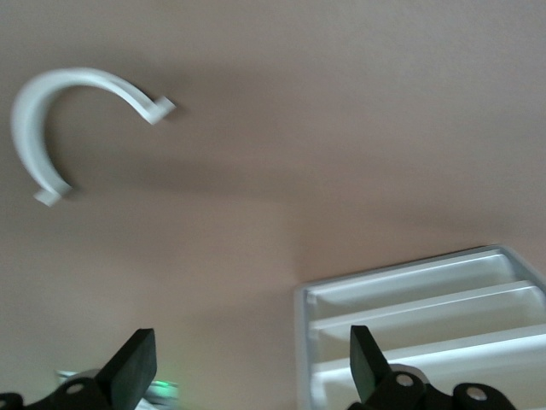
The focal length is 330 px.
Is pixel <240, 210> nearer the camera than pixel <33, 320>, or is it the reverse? pixel <240, 210>
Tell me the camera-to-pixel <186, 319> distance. 50.3 cm
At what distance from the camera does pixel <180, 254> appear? 45.0 cm
